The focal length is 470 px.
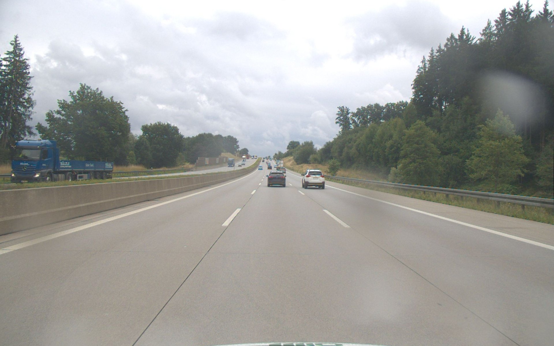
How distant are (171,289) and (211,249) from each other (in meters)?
3.22

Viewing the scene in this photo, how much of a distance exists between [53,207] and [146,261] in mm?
7027

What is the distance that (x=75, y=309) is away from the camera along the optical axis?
503 centimetres

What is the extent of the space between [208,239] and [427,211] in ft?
36.8

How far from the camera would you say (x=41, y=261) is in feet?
25.2

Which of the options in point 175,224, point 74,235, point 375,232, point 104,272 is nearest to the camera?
point 104,272

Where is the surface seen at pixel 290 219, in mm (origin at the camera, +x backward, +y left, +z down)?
(-14883, -270, 1513)

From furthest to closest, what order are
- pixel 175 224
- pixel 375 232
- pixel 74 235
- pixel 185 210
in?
1. pixel 185 210
2. pixel 175 224
3. pixel 375 232
4. pixel 74 235

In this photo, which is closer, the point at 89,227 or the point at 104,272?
the point at 104,272

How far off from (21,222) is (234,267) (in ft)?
23.1

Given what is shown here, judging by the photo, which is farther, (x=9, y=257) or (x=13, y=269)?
(x=9, y=257)

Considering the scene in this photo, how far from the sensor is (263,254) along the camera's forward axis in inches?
339

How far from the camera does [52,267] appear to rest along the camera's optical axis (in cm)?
723

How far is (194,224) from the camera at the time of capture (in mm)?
13352

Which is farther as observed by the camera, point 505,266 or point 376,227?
point 376,227

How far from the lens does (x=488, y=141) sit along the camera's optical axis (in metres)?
55.6

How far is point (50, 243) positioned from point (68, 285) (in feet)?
12.9

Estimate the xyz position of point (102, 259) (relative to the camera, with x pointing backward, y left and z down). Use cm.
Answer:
(-790, 303, 145)

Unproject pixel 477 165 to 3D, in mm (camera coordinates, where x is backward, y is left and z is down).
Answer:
(-56315, -23663, -594)

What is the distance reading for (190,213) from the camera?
55.0ft

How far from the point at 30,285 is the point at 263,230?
659 cm

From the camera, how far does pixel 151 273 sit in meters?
6.93

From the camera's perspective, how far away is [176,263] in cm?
766
